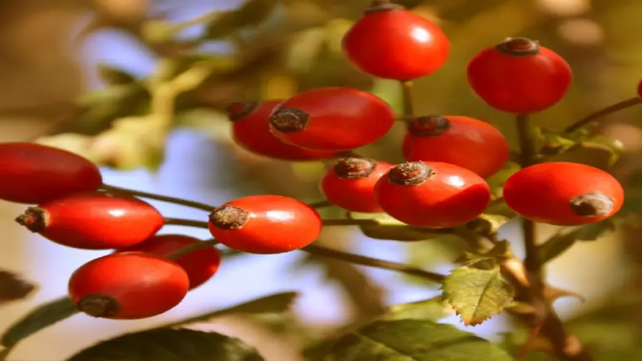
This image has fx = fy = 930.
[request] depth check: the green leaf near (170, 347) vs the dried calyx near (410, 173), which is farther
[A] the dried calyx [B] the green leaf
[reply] B
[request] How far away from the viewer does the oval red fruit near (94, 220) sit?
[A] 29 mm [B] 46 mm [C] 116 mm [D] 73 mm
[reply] C
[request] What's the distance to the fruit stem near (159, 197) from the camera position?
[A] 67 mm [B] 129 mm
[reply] B
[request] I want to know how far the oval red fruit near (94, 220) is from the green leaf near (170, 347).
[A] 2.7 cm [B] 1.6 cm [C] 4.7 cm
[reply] A
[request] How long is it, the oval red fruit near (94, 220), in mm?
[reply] 19 mm
